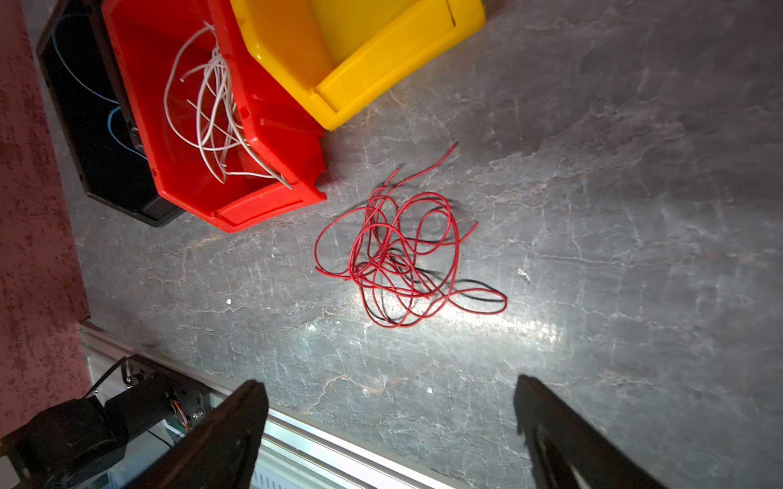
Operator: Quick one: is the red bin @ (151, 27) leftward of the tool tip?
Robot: Yep.
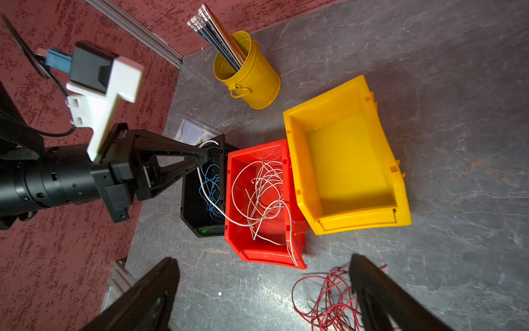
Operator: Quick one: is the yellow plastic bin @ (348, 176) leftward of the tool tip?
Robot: Nope.
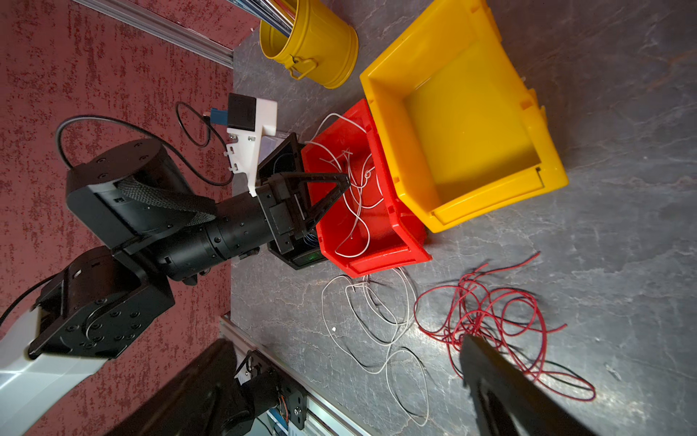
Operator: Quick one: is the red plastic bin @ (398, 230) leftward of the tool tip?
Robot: Nope.
